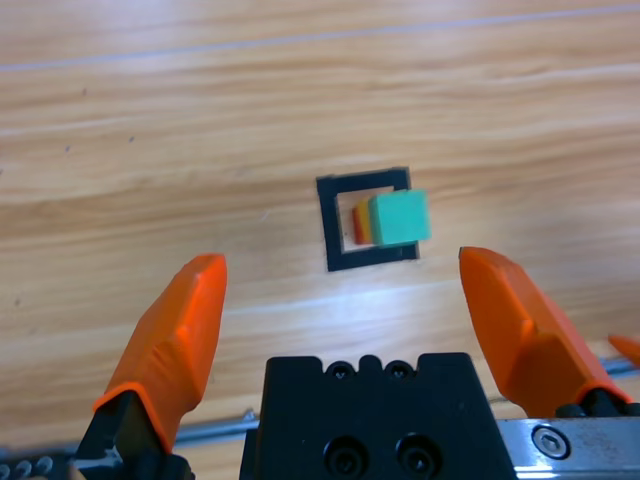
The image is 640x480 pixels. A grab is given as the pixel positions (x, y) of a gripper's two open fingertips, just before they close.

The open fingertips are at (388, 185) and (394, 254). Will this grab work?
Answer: Yes

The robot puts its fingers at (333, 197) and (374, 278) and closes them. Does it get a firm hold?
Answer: No

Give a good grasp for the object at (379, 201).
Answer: [[387, 182], [397, 257]]

